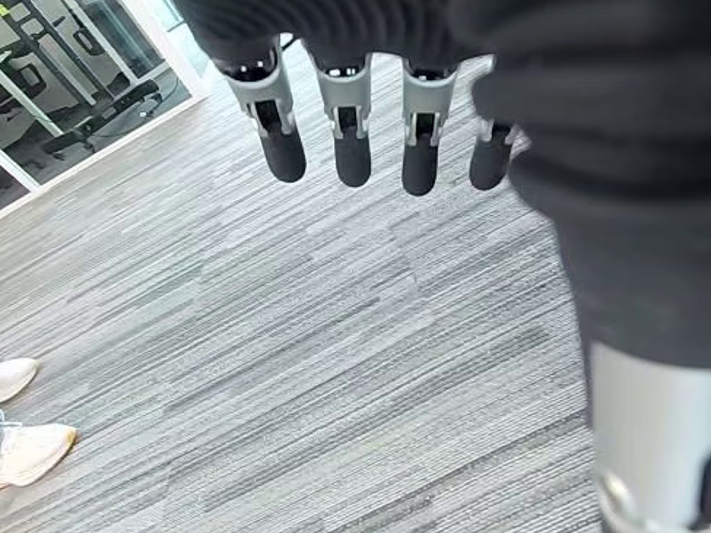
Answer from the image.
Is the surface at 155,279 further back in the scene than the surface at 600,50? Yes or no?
yes
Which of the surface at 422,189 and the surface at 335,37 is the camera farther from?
the surface at 422,189
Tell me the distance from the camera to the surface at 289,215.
101.4 centimetres
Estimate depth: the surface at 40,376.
100.2 centimetres
